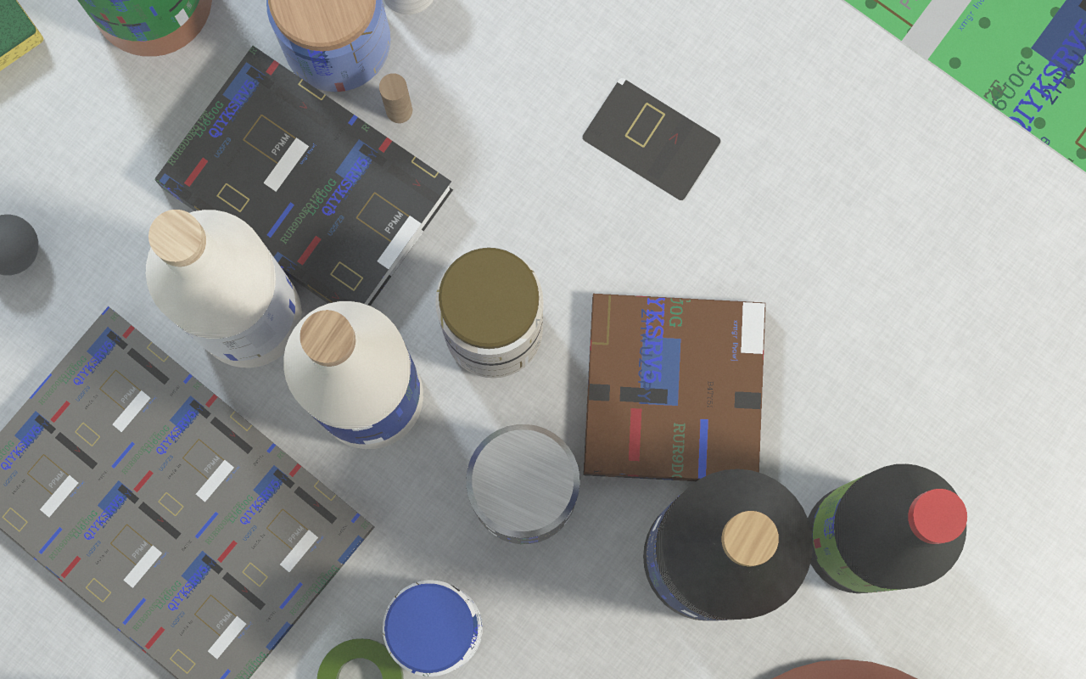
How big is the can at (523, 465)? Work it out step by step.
Physical size ≈ 7.7 cm
Edges: (523, 424), (523, 543)
Size in the image = 543 − 424 = 119 px
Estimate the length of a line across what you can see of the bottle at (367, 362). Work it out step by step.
Physical size ≈ 7.4 cm
Edges: (313, 417), (398, 332)
Size in the image = √((398 − 313)² + (417 − 332)²) = 120 px
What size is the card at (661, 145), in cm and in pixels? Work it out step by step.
Physical size ≈ 8.5 cm
Edges: (601, 107), (701, 170)
Size in the image = √((701 − 601)² + (170 − 107)²) = 118 px
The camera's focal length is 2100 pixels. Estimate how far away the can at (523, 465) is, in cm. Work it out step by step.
Distance = focal length × physical size ÷ size in the image = 2100 × 7.7 ÷ 119 = 135.9 cm
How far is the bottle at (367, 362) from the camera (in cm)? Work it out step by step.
Distance = focal length × physical size ÷ size in the image = 2100 × 7.4 ÷ 120 = 129.5 cm
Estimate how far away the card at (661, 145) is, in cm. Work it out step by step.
Distance = focal length × physical size ÷ size in the image = 2100 × 8.5 ÷ 118 = 151.3 cm
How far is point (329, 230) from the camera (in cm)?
146.0
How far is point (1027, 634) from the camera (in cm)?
145.3
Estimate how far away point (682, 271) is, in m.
1.487
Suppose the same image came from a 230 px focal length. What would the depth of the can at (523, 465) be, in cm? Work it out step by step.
Distance = focal length × physical size ÷ size in the image = 230 × 7.7 ÷ 119 = 14.9 cm
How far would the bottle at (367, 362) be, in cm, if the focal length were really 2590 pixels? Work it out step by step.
Distance = focal length × physical size ÷ size in the image = 2590 × 7.4 ÷ 120 = 159.7 cm
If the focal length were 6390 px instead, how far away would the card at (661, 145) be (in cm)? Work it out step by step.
Distance = focal length × physical size ÷ size in the image = 6390 × 8.5 ÷ 118 = 460.3 cm
